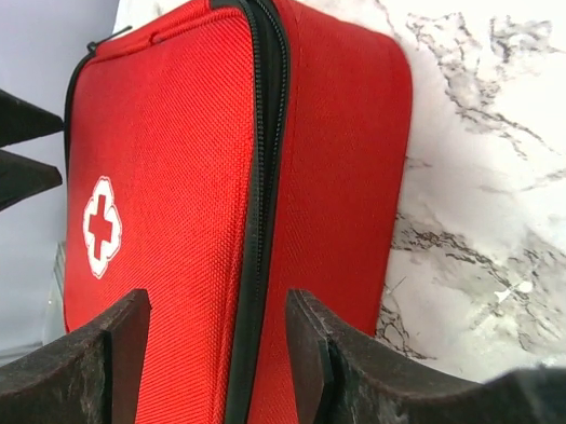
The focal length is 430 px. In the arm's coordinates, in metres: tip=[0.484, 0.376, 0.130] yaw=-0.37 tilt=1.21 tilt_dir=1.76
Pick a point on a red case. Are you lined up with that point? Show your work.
Red case: at (238, 130)
Going straight down, the gripper lands at: (264, 291)
Gap right in the image ~ -0.001 m
Gap up in the image ~ 0.060 m
Image right, in the arm's axes = (cos(yaw), sin(yaw)) = (cos(-0.37), sin(-0.37)) = (0.932, -0.362)
Image up, in the arm's axes = (-sin(yaw), cos(yaw)) = (0.362, 0.932)
Move = gap right * image right + gap up * image up = -0.001 * (0.932, -0.362) + 0.060 * (0.362, 0.932) = (0.021, 0.056) m
New position = tip + move = (0.484, 0.376) + (0.021, 0.056) = (0.505, 0.432) m
Distance to move = sqrt(0.021**2 + 0.056**2) = 0.060 m
Lined up (within 0.02 m)? 0.060 >= 0.02, so no
